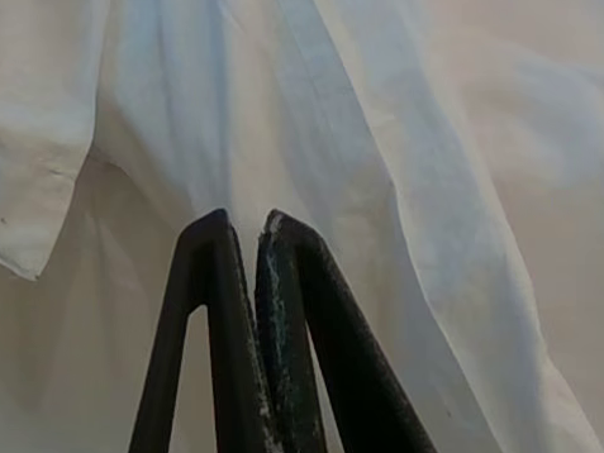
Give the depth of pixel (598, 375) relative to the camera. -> Around 11 inches
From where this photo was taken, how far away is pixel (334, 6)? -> Around 12 inches
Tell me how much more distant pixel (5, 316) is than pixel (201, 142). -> Around 6 inches
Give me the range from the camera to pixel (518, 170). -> Around 12 inches
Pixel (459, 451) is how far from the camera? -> Around 11 inches
